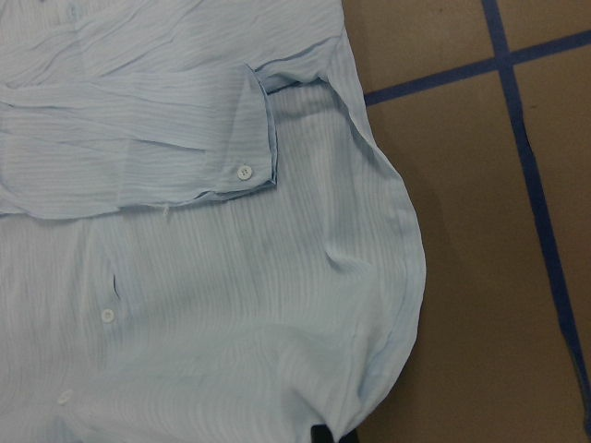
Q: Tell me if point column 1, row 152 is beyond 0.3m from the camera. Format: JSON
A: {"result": true}
